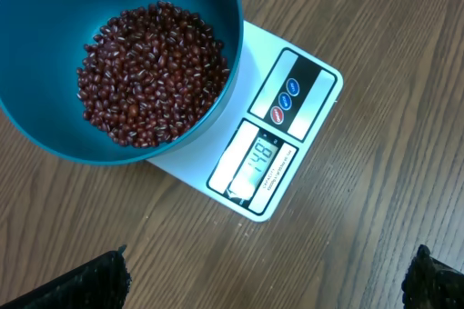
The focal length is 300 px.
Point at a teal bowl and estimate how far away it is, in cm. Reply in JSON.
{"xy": [39, 31], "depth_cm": 21.3}
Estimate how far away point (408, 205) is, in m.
0.258
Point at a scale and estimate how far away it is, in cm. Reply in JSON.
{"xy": [237, 163], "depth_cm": 25.4}
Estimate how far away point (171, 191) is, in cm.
27.1
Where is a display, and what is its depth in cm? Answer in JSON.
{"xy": [262, 154], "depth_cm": 25.4}
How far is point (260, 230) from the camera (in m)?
0.262
